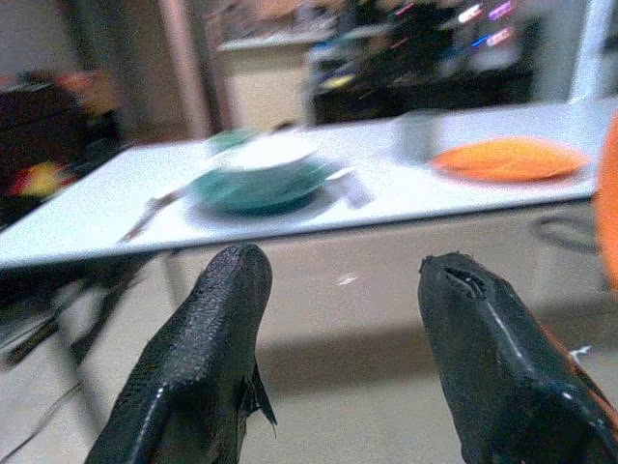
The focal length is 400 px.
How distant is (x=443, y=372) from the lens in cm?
8.5

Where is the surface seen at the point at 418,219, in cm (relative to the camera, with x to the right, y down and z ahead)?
(14.7, -1.7, 53.9)

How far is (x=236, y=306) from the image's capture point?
0.234 feet

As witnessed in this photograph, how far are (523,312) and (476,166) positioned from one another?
2.143ft

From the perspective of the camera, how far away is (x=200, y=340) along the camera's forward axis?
0.063m

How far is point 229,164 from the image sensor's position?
60.5cm

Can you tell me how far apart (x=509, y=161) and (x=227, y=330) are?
0.706 metres

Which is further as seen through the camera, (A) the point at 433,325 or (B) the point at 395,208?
(B) the point at 395,208

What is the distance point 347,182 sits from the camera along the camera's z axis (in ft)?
2.181

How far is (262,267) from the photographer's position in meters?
0.104

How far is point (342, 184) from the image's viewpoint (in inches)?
25.91

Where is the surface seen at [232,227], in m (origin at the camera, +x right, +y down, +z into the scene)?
(-0.108, -0.006, 0.540)

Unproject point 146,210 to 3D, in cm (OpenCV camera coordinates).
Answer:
(-26.5, -3.5, 63.4)

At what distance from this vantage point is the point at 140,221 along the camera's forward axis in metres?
0.595

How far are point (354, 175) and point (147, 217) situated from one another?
350 millimetres

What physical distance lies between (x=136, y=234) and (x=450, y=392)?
1.787 feet

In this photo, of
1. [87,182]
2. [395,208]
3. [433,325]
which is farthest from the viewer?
[87,182]

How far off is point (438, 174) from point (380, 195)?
130 mm

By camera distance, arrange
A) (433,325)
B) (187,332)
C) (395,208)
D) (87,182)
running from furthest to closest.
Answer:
(87,182), (395,208), (433,325), (187,332)

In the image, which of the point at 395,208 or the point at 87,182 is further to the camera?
the point at 87,182

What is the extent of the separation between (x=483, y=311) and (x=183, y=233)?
0.514 meters

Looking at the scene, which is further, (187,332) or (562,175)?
(562,175)

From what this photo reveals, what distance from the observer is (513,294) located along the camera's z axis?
7.3 centimetres
